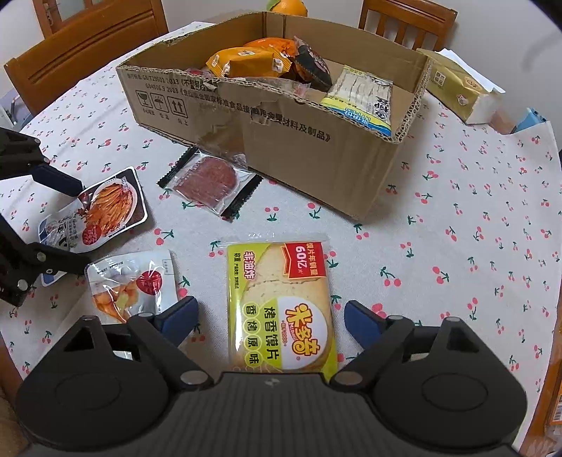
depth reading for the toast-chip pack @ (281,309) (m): 0.138
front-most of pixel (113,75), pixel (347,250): pixel (347,250)
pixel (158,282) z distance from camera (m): 0.155
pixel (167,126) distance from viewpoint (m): 0.214
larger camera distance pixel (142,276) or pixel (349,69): pixel (349,69)
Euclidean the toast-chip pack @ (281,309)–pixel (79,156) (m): 0.272
